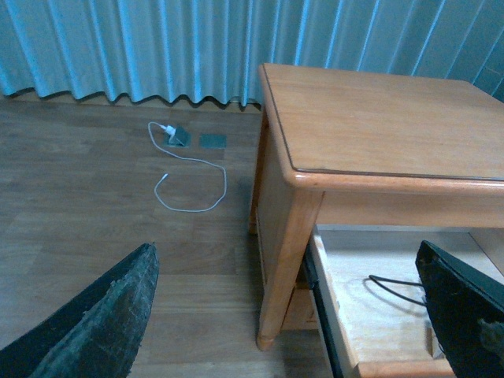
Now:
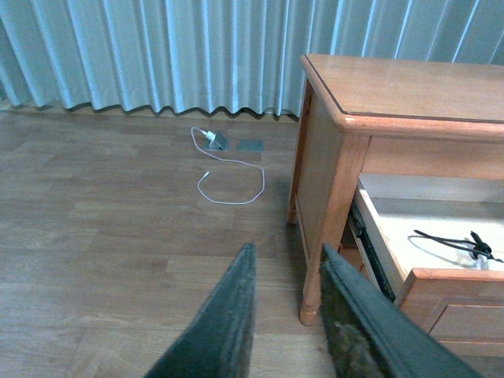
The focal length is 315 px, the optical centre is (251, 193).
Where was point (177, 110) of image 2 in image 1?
[135, 99]
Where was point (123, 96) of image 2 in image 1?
[72, 82]
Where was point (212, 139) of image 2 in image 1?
[172, 134]
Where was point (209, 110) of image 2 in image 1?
[170, 99]
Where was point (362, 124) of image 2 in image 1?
[314, 183]
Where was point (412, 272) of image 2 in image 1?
[358, 367]
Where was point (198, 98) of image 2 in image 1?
[158, 86]
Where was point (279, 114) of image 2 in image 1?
[244, 104]
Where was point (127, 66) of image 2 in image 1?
[75, 49]
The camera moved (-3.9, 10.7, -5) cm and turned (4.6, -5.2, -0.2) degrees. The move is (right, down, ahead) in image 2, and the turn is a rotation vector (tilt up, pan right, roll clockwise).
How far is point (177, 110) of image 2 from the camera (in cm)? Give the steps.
Same point in image 1: (135, 99)
Lens distortion: small
Corrected for the turn = (135, 99) rotated by (-4.6, 5.2, 0.2) degrees = (169, 128)
Parallax in y = 128 - 110 = 18 px
Pixels from centre = 128 - 193 = -65 px
Depth = (focal length * move down - pixels from centre * move ahead) / parallax = (315 * 10.7 - (-65) * (-5)) / 18 = (3370.5 - 325) / 18 = 3045.5 / 18 = 169.2 cm
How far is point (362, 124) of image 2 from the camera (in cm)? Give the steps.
Same point in image 1: (314, 183)
Lens distortion: small
Corrected for the turn = (314, 183) rotated by (-4.6, 5.2, 0.2) degrees = (344, 209)
Parallax in y = 209 - 124 = 85 px
Pixels from centre = 209 - 193 = 16 px
Depth = (focal length * move down - pixels from centre * move ahead) / parallax = (315 * 10.7 - 16 * (-5)) / 85 = (3370.5 - (-80)) / 85 = 3450.5 / 85 = 40.6 cm
